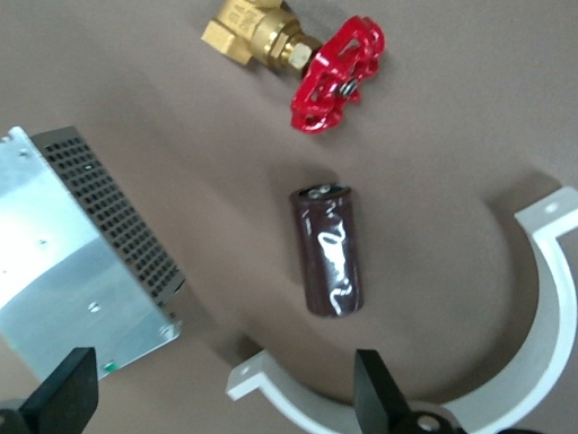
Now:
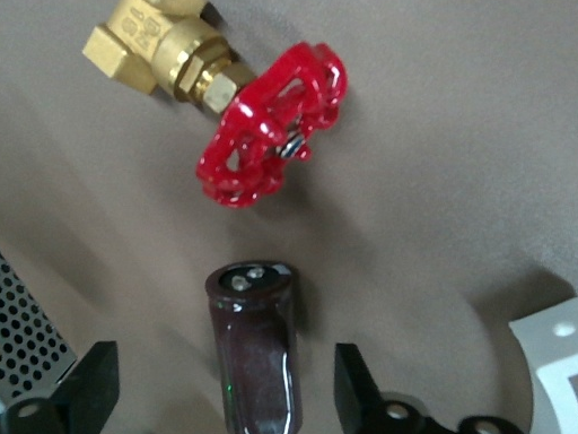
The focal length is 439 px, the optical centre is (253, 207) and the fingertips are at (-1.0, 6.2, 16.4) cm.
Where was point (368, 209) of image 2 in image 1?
[403, 136]
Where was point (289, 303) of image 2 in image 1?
[352, 206]
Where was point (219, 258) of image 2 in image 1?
[294, 184]
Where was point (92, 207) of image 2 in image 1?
[198, 155]
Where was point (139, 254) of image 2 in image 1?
[233, 188]
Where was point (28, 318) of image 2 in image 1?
[151, 245]
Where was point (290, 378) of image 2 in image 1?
[355, 262]
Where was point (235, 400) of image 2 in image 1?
[316, 278]
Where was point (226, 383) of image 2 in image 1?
[308, 267]
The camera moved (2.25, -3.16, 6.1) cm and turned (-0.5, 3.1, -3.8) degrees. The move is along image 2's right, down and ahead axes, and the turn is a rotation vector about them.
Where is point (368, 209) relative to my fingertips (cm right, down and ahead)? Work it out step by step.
In image 1: (403, 136)
Lens distortion: small
Without the rotation = (403, 136) rotated by (0.5, -3.1, 3.8) degrees = (382, 142)
Parallax in y = 142 − 209 = -67 px
Pixels from centre = 142 − 207 = -65 px
Depth = (focal length × move down − pixels from centre × move ahead) ÷ parallax = (439 × (-3.16) − (-65) × 6.1) ÷ (-67) = (-1387.24 − (-396.5)) ÷ (-67) = -990.74 ÷ (-67) = 14.8 cm
Right of the camera = (x − centre x) × depth ÷ focal length = (368 − 253) × 14.8 ÷ 439 = 3.9 cm
Down from the camera = (y − centre y) × depth ÷ focal length = (209 − 207) × 14.8 ÷ 439 = 0.1 cm
Offset = (right, down, depth) − fingertips = (3.9, 0.1, 14.8) − (-1.0, 6.2, 16.4) = (4.9, -6.1, -1.6) cm
Between the fingers? no
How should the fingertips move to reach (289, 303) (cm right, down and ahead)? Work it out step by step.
In image 1: (352, 206)
Lens distortion: small
Without the rotation = (352, 206) rotated by (0.5, -3.1, 3.8) degrees = (327, 208)
Parallax in y = 208 − 303 = -95 px
Pixels from centre = 208 − 207 = 1 px
Depth = (focal length × move down − pixels from centre × move ahead) ÷ parallax = (439 × (-3.16) − 1 × 6.1) ÷ (-95) = (-1387.24 − 6.1) ÷ (-95) = -1393.34 ÷ (-95) = 14.7 cm
Right of the camera = (x − centre x) × depth ÷ focal length = (289 − 253) × 14.7 ÷ 439 = 1.2 cm
Down from the camera = (y − centre y) × depth ÷ focal length = (303 − 207) × 14.7 ÷ 439 = 3.2 cm
Offset = (right, down, depth) − fingertips = (1.2, 3.2, 14.7) − (-1.0, 6.2, 16.4) = (2.2, -3.0, -1.7) cm
Between the fingers? no
